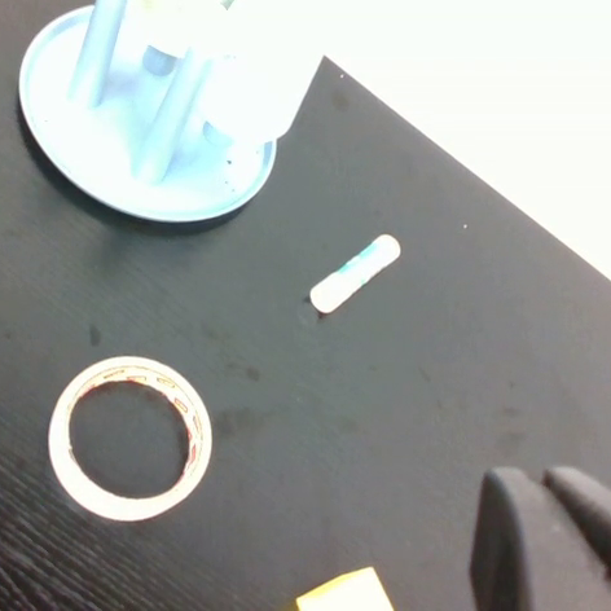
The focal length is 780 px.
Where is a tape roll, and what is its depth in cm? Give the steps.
Position in the image: (146, 372)
Endpoints: (130, 357), (130, 521)
Size in pixels = 521 - 357 = 164 px
Physical size: about 9.4 cm
Distance from the camera = focal length * physical size / size in pixels = 780 * 9.4 / 164 = 44.7 cm
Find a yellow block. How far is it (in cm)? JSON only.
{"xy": [357, 590], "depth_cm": 44.4}
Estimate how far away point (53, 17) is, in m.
0.58
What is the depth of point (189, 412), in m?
0.48
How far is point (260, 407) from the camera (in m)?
0.51
